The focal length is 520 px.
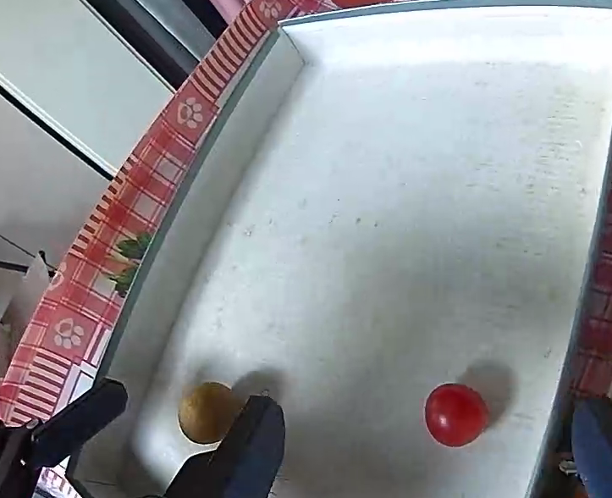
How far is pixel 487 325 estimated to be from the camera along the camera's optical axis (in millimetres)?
182

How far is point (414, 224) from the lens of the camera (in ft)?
0.73

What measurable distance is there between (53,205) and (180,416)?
1.24m

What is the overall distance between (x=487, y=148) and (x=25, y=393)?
0.29 meters

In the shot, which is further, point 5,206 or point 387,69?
point 5,206

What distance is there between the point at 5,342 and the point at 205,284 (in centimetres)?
106.6

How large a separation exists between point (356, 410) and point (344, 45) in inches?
8.38

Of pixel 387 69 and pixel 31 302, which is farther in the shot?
pixel 31 302

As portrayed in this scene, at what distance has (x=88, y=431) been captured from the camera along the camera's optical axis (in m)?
0.21

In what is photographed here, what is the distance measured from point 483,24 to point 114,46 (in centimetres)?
116.1

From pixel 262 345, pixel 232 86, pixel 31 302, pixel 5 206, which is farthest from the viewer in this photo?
pixel 5 206

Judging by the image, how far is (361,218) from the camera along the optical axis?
240 mm

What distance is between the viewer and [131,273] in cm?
30.4

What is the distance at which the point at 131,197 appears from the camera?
0.30 meters

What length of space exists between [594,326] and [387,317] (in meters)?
0.08

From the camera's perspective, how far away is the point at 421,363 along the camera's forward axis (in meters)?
0.19

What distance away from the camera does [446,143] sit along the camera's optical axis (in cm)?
23.4

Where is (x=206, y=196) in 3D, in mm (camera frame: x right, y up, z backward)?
(-56, 29, -286)

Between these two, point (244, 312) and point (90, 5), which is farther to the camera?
point (90, 5)

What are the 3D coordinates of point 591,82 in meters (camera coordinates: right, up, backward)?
(0.128, 0.080, -0.206)

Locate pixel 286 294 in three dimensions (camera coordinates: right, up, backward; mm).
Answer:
(-9, -21, -243)

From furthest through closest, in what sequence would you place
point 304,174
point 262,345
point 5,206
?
point 5,206, point 304,174, point 262,345

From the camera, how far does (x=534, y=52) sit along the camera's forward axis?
0.23 m
